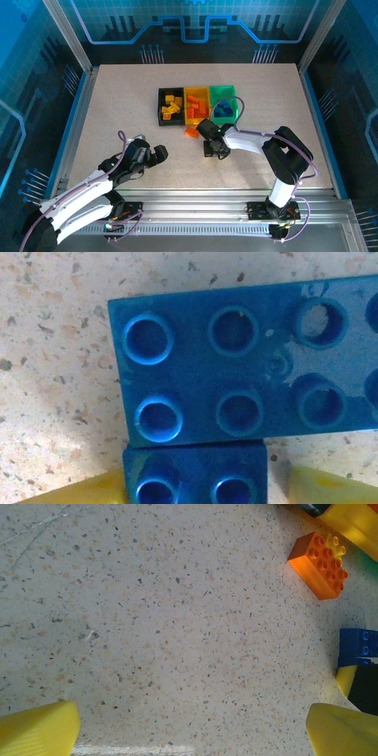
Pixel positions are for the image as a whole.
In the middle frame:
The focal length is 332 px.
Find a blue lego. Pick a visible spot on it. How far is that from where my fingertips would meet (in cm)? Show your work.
Where the fingertips would meet: at (214, 484), depth ≈ 9.3 cm
Blue lego: at (197, 501), depth ≈ 7.4 cm
Forward = object depth − fingertip depth = 7.4 − 9.3 = -1.9 cm
Right of the fingertips ≈ -0.4 cm
Down from the fingertips ≈ -0.3 cm
Distance = √(forward² + right² + down²) = √((-1.9)² + (-0.4)² + (-0.3)²) = 2.0 cm
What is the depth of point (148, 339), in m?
0.066
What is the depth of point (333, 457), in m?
0.091
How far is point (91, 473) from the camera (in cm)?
9.4
